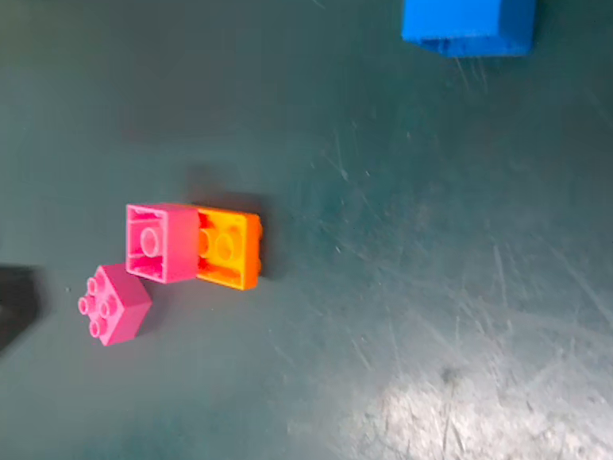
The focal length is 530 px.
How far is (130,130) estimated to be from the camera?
326mm

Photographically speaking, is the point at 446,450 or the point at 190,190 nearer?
the point at 446,450

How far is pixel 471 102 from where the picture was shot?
190 mm

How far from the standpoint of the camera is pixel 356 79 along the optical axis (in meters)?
0.221

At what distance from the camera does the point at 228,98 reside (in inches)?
10.65

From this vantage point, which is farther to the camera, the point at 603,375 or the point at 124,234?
the point at 124,234

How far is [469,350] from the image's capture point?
0.196 m

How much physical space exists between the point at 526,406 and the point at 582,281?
0.045 metres

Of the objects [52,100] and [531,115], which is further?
[52,100]

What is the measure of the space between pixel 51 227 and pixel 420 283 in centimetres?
29.6

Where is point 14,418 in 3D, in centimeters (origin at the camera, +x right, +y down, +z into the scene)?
(-23.6, 14.2, 45.0)

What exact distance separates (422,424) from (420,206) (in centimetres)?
8.0

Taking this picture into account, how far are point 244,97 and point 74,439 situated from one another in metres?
0.270

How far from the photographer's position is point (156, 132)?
0.311 meters

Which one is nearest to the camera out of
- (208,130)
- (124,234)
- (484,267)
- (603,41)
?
(603,41)

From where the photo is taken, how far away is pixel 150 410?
12.96 inches

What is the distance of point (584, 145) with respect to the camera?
0.167 metres

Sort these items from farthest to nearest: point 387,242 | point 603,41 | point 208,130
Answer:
point 208,130 > point 387,242 > point 603,41

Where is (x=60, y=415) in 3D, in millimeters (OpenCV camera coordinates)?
(-177, 125, 400)

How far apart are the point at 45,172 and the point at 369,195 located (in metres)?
0.281

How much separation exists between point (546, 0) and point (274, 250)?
149 millimetres

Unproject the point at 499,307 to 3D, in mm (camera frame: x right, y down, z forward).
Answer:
(69, 25, 188)

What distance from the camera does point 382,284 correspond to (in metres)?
0.219
